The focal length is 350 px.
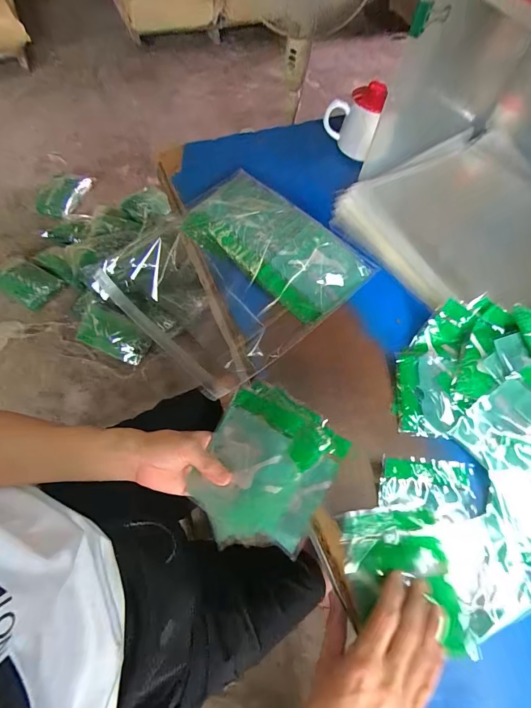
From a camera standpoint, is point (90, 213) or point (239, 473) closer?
point (239, 473)

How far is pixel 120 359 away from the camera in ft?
4.092

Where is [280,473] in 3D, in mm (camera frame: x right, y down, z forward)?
(16, 124, 364)

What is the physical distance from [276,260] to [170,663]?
1.804 ft

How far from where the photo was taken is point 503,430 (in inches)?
16.56

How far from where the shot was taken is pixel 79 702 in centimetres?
32.5

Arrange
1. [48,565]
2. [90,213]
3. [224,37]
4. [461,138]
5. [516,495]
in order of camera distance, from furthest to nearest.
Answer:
[224,37]
[90,213]
[461,138]
[516,495]
[48,565]

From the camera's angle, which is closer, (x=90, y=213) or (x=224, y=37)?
(x=90, y=213)

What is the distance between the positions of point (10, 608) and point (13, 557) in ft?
0.133

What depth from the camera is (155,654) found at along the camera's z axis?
431 millimetres

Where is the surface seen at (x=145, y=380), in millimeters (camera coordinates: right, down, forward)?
(-428, 94, 1261)

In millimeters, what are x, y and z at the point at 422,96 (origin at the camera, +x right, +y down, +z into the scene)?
(291, -477, 652)

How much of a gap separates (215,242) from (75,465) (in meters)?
0.357

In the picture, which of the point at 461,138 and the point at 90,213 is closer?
the point at 461,138

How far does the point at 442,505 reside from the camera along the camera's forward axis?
39.5 centimetres

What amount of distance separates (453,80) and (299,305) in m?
0.517

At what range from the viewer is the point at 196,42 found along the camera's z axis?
7.234 feet

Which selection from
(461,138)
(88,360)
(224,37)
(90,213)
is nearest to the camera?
(461,138)

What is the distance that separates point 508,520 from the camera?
0.390 m

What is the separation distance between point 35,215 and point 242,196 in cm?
145.5

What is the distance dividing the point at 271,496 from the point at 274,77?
2086mm

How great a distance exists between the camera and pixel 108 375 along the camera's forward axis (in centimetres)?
124.7

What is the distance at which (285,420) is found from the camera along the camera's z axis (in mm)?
397
